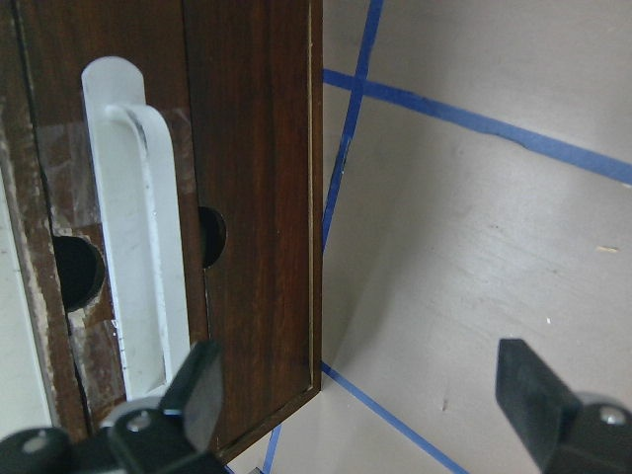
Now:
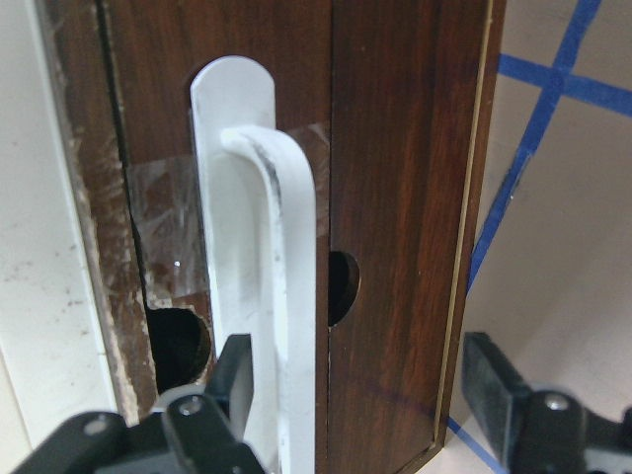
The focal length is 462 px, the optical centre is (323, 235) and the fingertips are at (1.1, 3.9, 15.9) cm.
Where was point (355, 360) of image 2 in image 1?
[230, 299]
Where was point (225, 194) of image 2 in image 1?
[109, 149]
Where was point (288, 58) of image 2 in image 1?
[153, 61]
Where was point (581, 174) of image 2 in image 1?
[382, 150]
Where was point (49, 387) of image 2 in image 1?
out of view
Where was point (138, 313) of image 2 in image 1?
[46, 236]
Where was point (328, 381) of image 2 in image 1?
[207, 314]
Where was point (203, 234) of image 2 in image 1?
[95, 180]
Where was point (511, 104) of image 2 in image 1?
[332, 103]
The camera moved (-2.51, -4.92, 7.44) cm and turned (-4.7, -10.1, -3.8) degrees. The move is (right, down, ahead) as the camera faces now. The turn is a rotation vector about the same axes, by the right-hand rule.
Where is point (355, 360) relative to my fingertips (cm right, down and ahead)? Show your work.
In image 1: (230, 299)
Lens distortion: small
Corrected for the turn = (230, 299) rotated by (4.7, 10.1, 3.8) degrees = (310, 256)
Disparity in y = 256 - 360 = -104 px
Pixels from centre = 256 - 235 = 21 px
Depth = (focal length · move down - pixels from centre · move ahead) / disparity = (462 · (-4.92) - 21 · 7.44) / (-104) = (-2273.04 - 156.24) / (-104) = -2429.28 / (-104) = 23.4 cm
Right of the camera = (x - centre x) · depth / focal length = (355 - 323) · 23.4 / 462 = 1.6 cm
Down from the camera = (y - centre y) · depth / focal length = (360 - 235) · 23.4 / 462 = 6.3 cm
Offset = (right, down, depth) - fingertips = (1.6, 6.3, 23.4) - (1.1, 3.9, 15.9) = (0.5, 2.4, 7.5) cm
Between the fingers? no
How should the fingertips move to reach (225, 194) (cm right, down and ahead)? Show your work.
In image 1: (109, 149)
Lens distortion: small
Corrected for the turn = (109, 149) rotated by (4.7, 10.1, 3.8) degrees = (205, 105)
Disparity in y = 105 - 194 = -89 px
Pixels from centre = 105 - 235 = -130 px
Depth = (focal length · move down - pixels from centre · move ahead) / disparity = (462 · (-4.92) - (-130) · 7.44) / (-89) = (-2273.04 - (-967.2)) / (-89) = -1305.84 / (-89) = 14.7 cm
Right of the camera = (x - centre x) · depth / focal length = (225 - 323) · 14.7 / 462 = -3.1 cm
Down from the camera = (y - centre y) · depth / focal length = (194 - 235) · 14.7 / 462 = -1.3 cm
Offset = (right, down, depth) - fingertips = (-3.1, -1.3, 14.7) - (1.1, 3.9, 15.9) = (-4.2, -5.2, -1.2) cm
Between the fingers? no
